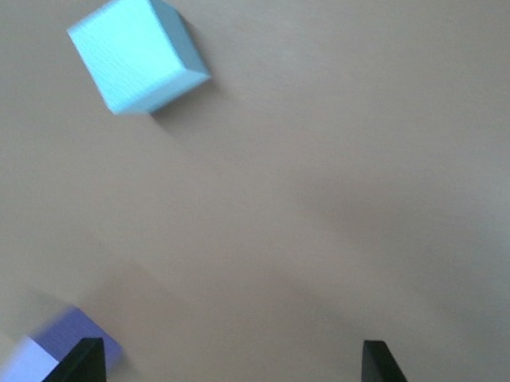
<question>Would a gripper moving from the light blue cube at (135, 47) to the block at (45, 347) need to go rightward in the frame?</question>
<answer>No</answer>
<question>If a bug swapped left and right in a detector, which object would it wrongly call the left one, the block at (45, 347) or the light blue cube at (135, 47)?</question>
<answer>The light blue cube</answer>
